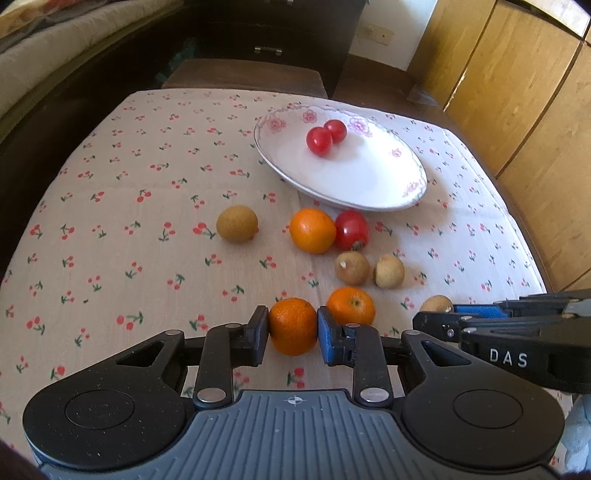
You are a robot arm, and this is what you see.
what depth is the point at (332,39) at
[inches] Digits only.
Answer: 29.2
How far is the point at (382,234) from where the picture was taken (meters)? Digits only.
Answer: 0.248
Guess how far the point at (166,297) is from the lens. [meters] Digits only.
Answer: 0.172
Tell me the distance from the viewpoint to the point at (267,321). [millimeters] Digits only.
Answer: 138
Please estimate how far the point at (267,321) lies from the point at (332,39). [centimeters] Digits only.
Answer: 98.1
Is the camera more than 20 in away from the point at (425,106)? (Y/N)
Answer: Y
